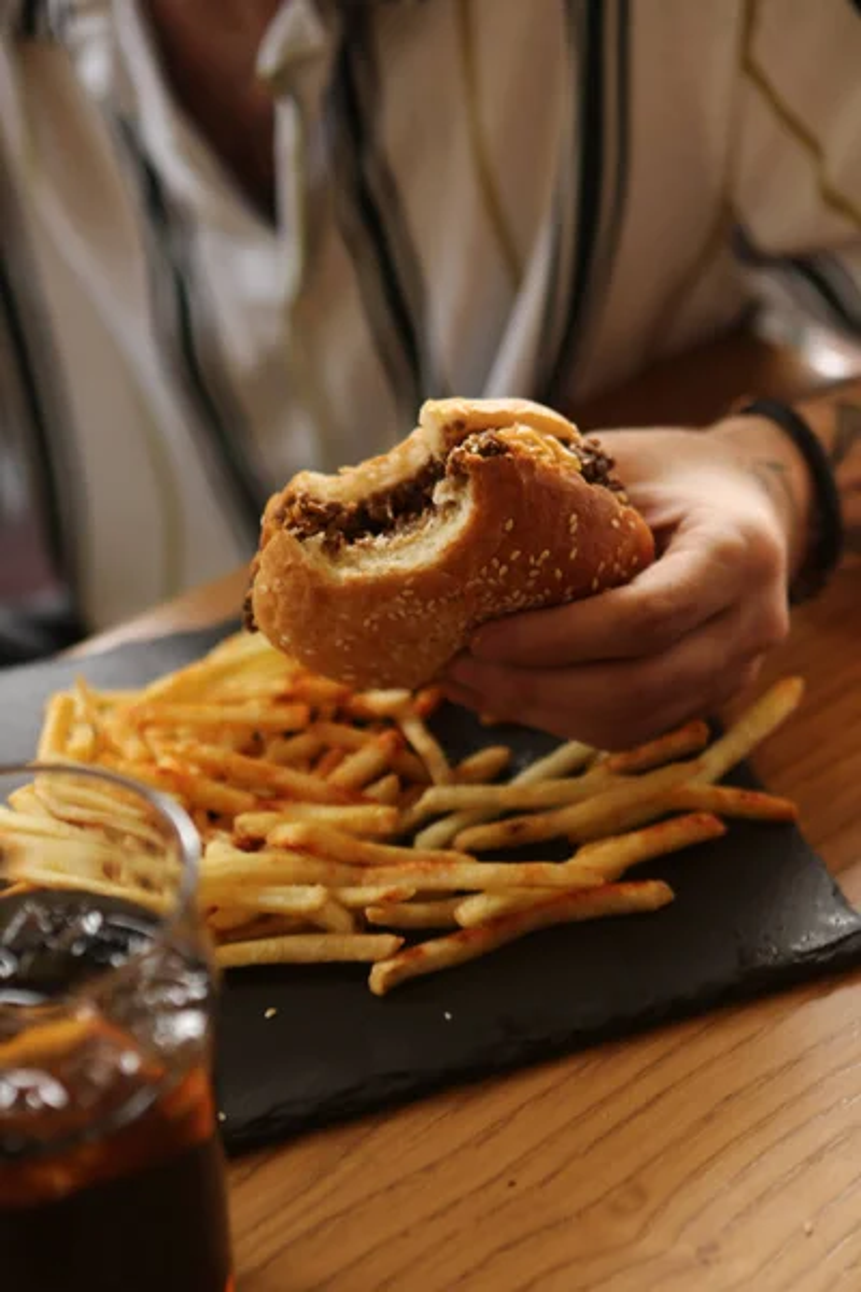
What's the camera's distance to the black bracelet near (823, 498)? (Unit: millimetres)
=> 721 millimetres
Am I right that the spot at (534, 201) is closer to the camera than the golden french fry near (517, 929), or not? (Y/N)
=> N
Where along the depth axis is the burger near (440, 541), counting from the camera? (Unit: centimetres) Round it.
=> 58 centimetres
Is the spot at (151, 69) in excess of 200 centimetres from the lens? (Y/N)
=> N
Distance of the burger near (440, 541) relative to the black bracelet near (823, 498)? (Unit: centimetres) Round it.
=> 19 centimetres
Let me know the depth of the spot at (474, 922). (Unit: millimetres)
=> 582 millimetres
